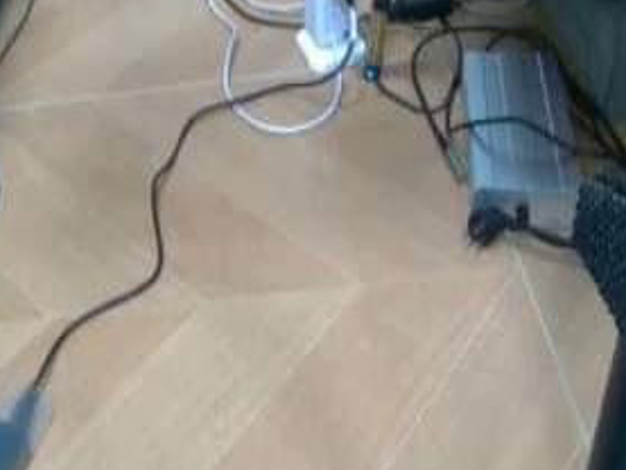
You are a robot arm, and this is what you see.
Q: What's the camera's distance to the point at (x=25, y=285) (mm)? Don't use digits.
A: nine hundred fifty-four millimetres
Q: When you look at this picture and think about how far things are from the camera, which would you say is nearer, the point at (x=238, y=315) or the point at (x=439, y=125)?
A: the point at (x=238, y=315)
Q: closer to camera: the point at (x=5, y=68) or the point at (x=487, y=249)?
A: the point at (x=487, y=249)
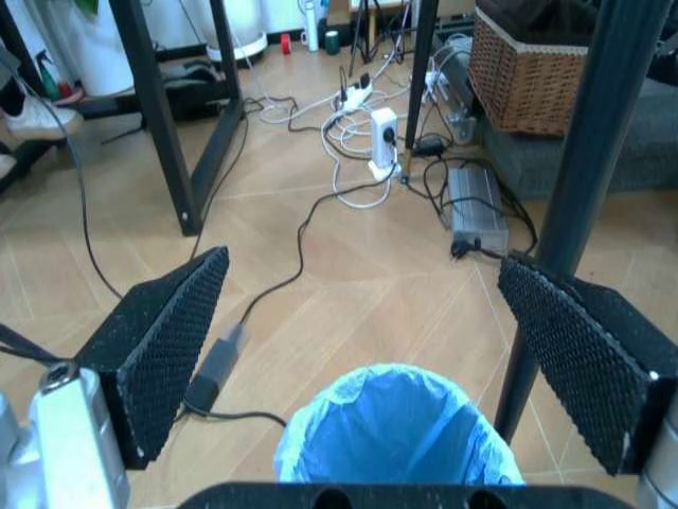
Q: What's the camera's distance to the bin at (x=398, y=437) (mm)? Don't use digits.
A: four hundred seventy millimetres
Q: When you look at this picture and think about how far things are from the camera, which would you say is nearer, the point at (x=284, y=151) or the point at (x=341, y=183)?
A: the point at (x=341, y=183)
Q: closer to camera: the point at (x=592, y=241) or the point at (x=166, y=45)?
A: the point at (x=592, y=241)
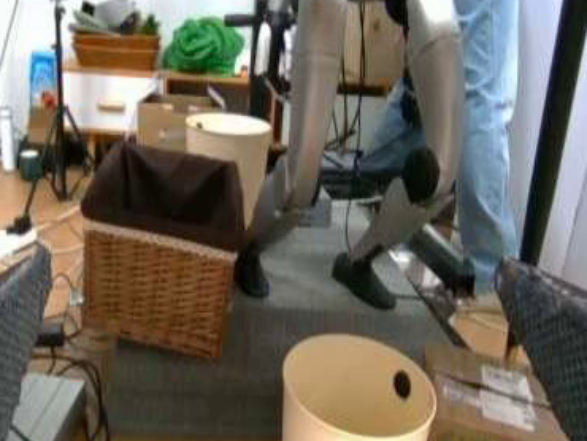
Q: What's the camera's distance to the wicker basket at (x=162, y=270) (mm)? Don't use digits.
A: nine hundred ninety-seven millimetres
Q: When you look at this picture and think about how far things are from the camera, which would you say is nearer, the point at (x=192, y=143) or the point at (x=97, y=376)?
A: the point at (x=97, y=376)
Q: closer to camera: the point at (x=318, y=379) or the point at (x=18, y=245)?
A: the point at (x=318, y=379)
